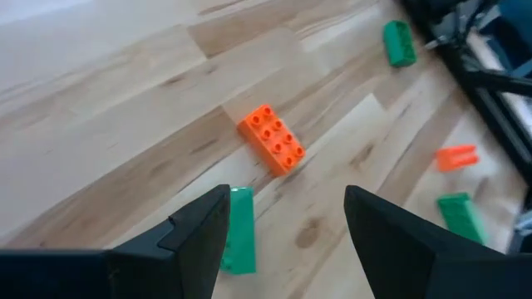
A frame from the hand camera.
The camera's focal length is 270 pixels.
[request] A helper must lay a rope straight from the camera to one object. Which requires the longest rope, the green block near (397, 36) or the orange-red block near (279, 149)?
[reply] the green block
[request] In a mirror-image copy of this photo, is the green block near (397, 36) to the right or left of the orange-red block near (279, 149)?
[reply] left
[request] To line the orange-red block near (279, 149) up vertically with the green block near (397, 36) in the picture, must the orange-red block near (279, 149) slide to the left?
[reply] no
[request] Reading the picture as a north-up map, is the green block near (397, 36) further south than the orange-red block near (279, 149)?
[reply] no
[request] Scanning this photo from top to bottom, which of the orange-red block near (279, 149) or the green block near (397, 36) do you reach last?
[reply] the orange-red block
